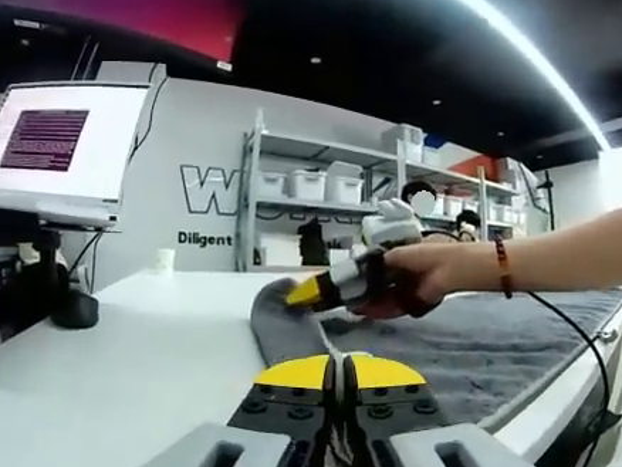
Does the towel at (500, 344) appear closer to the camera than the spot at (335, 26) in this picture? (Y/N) Y.
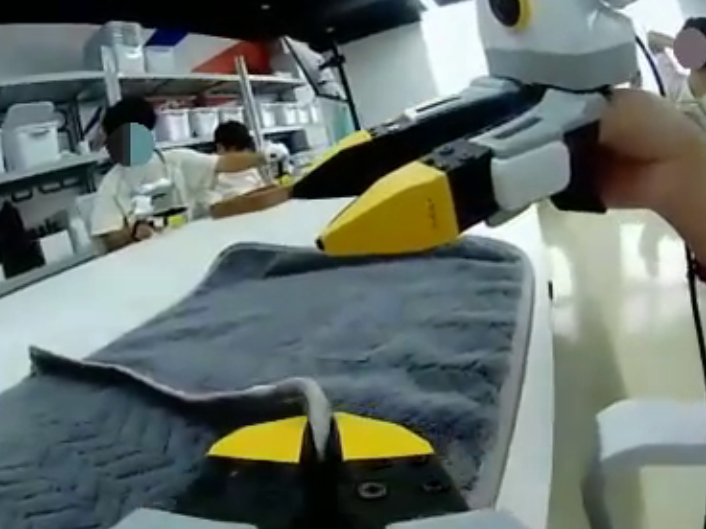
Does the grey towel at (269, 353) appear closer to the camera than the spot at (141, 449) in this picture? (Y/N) N.
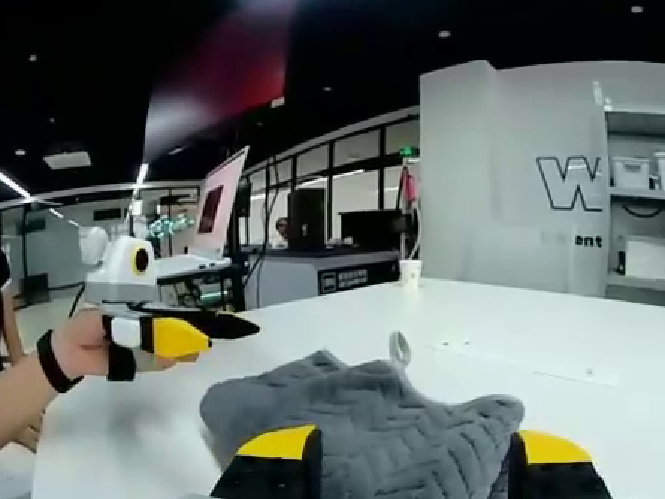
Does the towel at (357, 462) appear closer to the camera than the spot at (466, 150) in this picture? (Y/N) Y.
